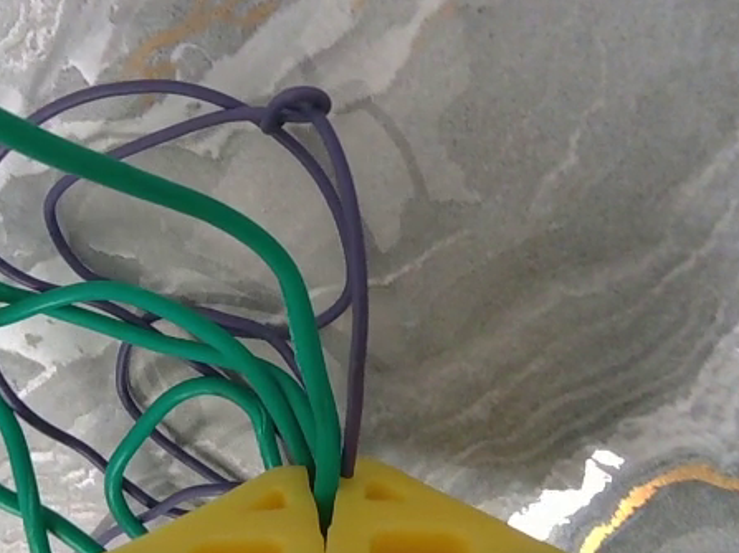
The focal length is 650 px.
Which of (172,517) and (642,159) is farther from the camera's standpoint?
(172,517)

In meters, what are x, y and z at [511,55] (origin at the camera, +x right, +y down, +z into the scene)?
(0.018, -0.028, 0.082)

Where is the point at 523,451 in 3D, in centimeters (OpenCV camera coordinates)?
(2.2, 2.6, 9.8)

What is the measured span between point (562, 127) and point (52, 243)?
8.5 centimetres

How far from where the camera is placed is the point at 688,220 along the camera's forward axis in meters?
0.08

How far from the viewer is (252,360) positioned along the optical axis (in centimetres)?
9.3

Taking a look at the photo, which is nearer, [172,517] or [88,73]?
[88,73]

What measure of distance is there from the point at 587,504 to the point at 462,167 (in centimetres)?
5.3

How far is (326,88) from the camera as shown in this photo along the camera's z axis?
0.09 meters

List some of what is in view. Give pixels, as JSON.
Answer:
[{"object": "green cable", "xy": [167, 195]}, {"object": "dark purple cable", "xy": [351, 195]}]

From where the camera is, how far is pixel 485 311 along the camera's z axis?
0.304 feet

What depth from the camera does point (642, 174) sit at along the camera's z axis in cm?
8.2

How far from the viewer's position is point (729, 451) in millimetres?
90

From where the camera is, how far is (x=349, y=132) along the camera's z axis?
0.09m

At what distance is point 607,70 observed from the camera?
0.08 meters

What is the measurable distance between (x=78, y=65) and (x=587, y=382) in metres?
0.09
